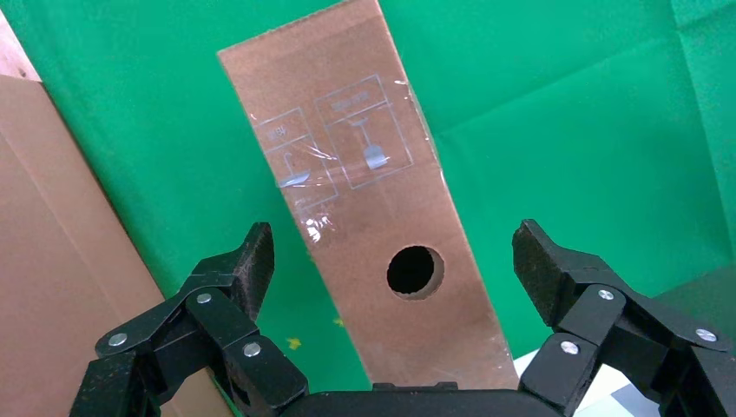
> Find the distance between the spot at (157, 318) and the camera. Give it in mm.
103 mm.
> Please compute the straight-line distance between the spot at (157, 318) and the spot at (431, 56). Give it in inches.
10.8 in.
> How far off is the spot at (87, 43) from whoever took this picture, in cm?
28.0 cm.
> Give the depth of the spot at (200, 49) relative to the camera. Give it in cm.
28.6 cm.
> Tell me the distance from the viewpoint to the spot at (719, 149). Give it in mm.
349 mm.
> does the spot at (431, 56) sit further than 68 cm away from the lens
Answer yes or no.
No.
